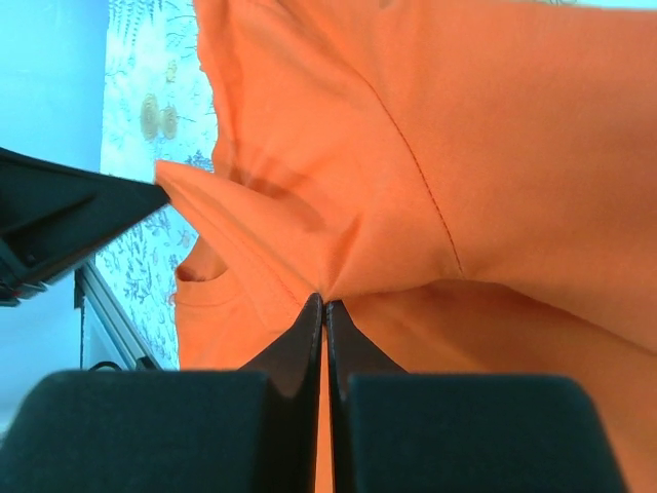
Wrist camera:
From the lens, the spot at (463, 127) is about 0.137 m away.
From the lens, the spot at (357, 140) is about 0.170 m away.
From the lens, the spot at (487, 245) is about 0.127 m away.
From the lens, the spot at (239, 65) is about 0.227 m away.
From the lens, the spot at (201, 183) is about 0.212 m away.
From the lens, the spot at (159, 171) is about 0.222 m away.
